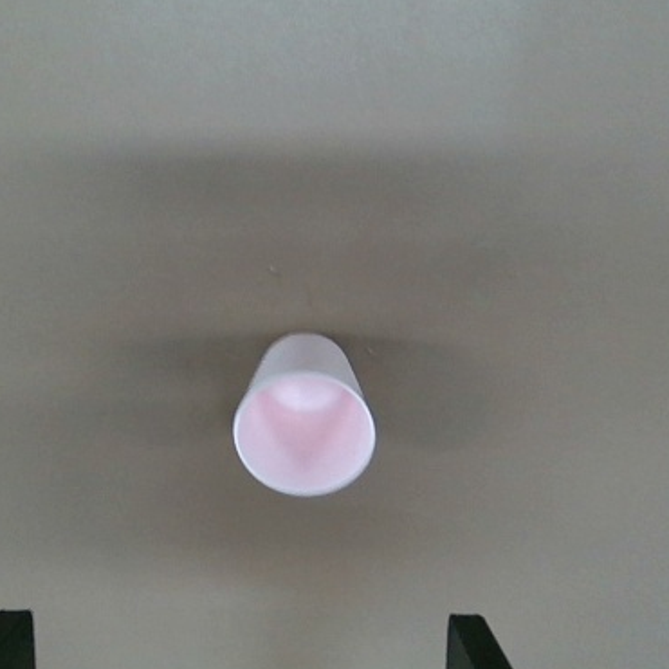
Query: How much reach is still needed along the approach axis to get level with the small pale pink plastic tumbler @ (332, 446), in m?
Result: ~0.252 m.
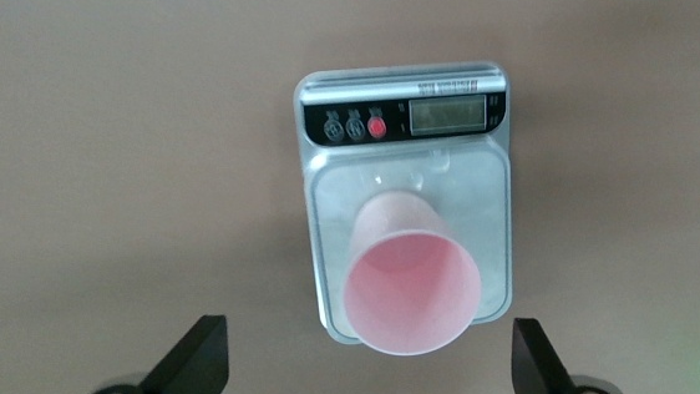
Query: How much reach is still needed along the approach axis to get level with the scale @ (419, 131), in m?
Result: ~0.174 m.
